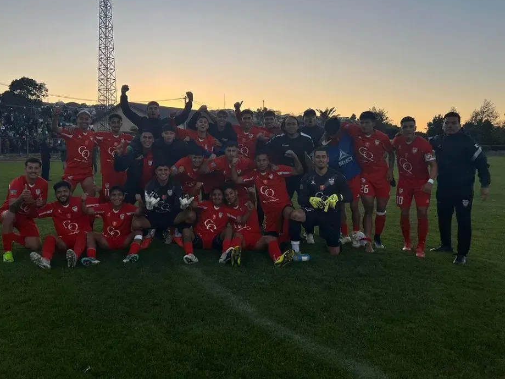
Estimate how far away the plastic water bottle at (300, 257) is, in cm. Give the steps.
Edges: (293, 257), (310, 258)
Physical size ≈ 24.3 cm
Size in the image = sqrt((310 - 293)^2 + (258 - 257)^2) = 17 px
Focal length ≈ 370 px
Depth = focal length * physical size / size in the image = 370 * 24.3 / 17 = 528.9 cm
